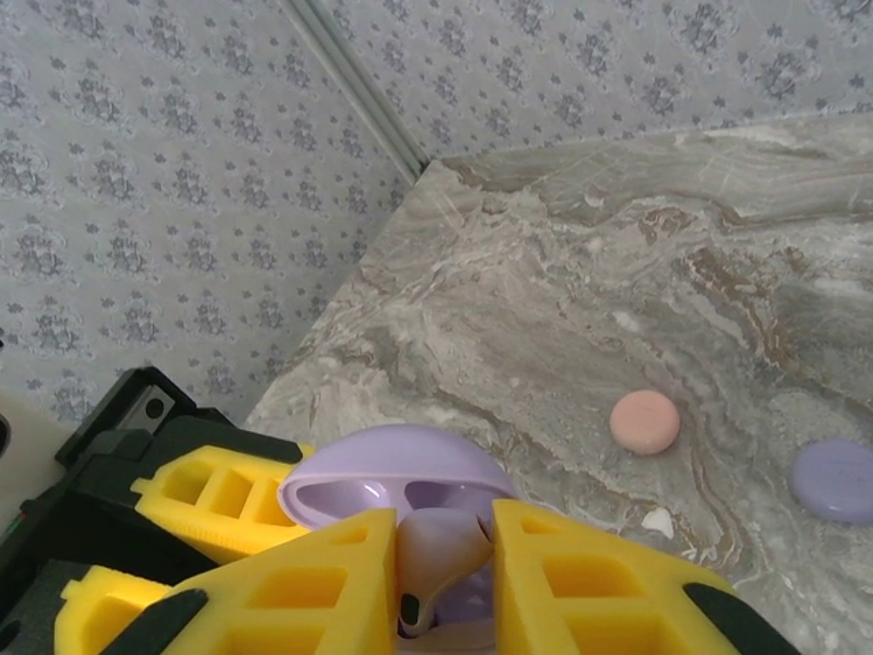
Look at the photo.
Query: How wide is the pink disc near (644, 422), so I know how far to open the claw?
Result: around 4.8 cm
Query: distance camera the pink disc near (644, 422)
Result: around 38.9 cm
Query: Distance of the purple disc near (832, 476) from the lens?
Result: around 30.7 cm
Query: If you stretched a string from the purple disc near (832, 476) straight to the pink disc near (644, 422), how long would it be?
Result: around 11.5 cm
